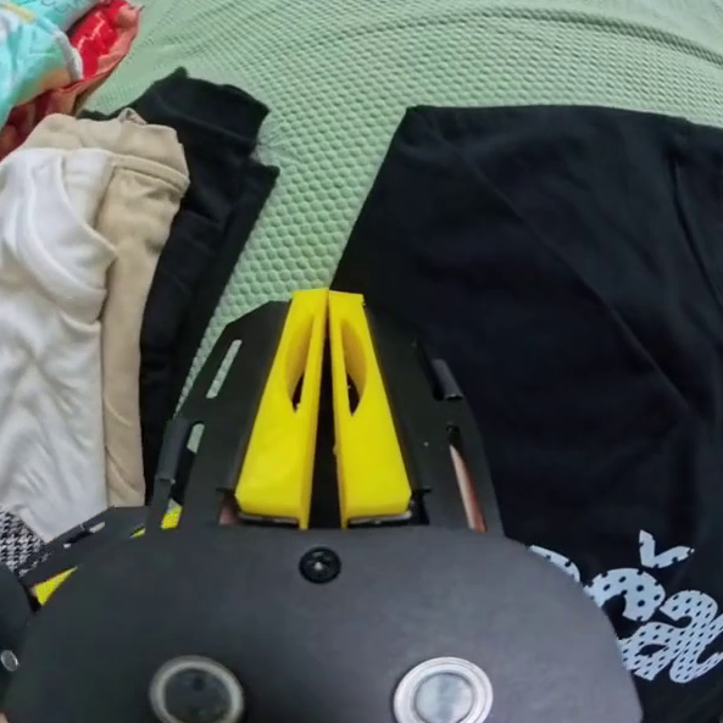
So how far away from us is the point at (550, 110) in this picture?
148 millimetres.
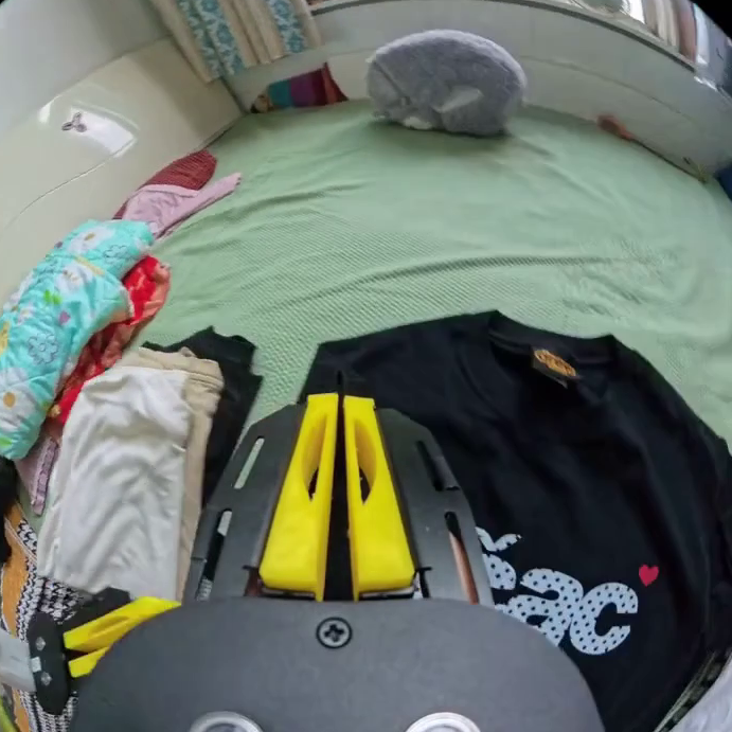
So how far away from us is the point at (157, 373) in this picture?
286 millimetres.
